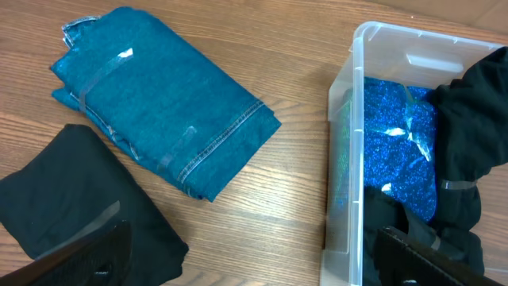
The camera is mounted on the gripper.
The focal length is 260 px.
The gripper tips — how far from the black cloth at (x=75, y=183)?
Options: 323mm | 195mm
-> 323mm
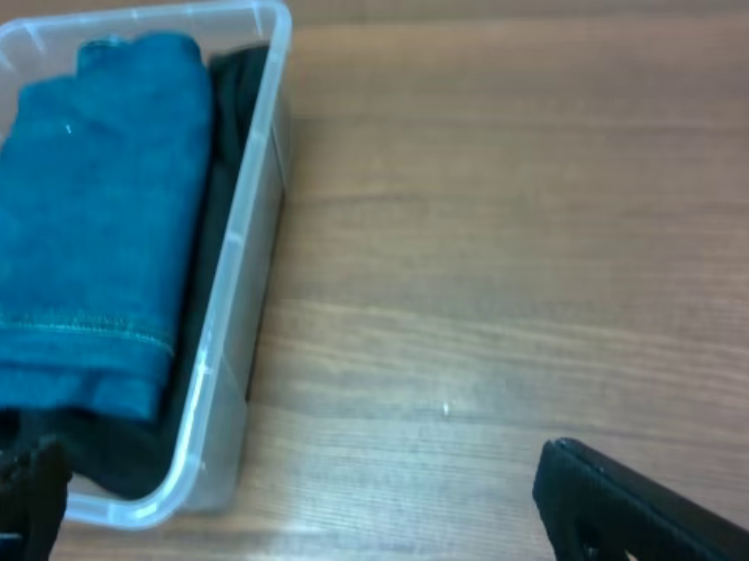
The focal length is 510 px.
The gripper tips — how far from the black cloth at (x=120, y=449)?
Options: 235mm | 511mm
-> 235mm
